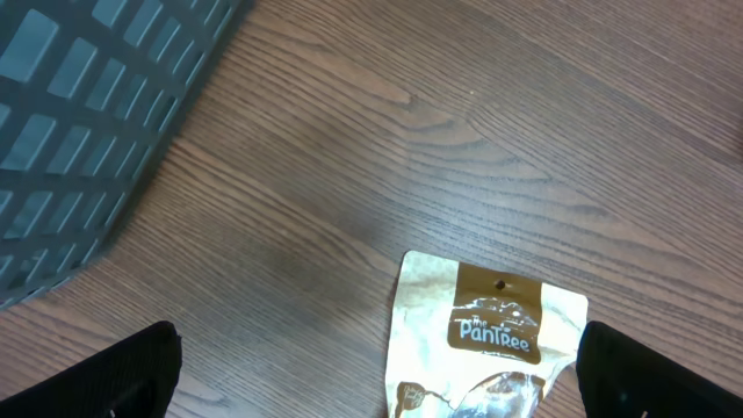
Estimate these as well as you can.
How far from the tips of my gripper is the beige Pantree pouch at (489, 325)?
214 mm.
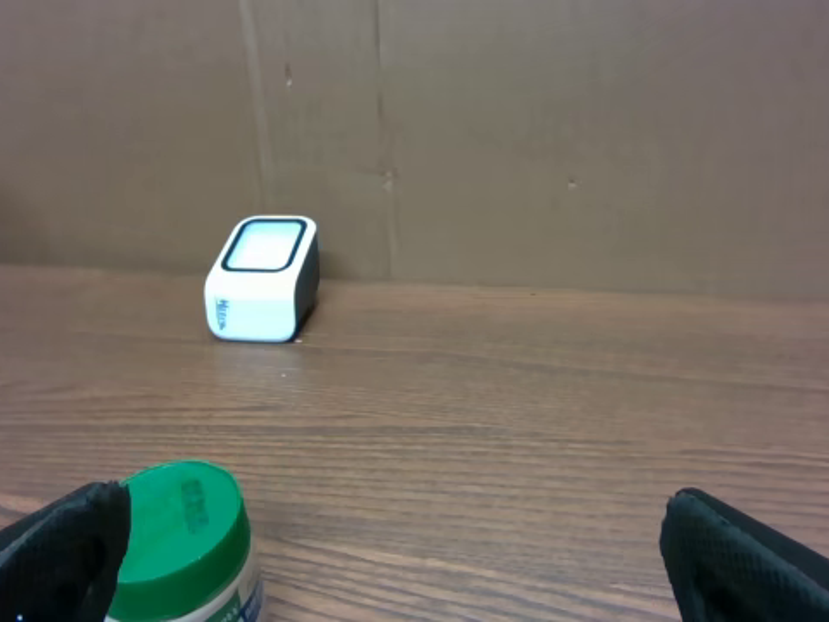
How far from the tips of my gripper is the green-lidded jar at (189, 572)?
156 mm.
